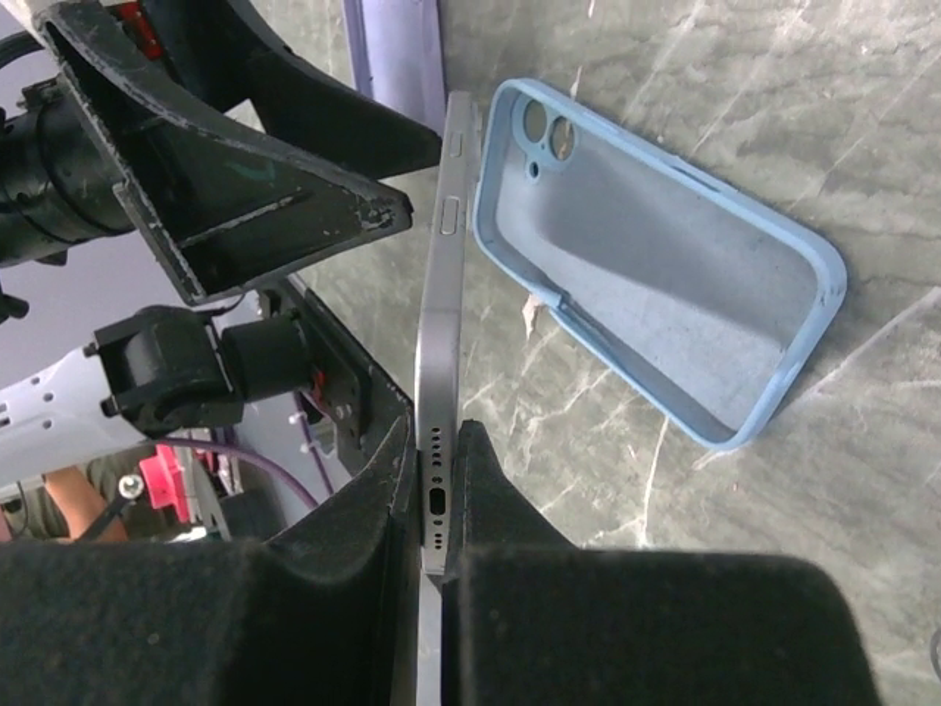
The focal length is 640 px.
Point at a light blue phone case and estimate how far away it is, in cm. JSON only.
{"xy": [693, 286], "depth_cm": 21.0}
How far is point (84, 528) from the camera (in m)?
1.47
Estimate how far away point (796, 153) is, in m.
0.17
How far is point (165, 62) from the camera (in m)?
0.24
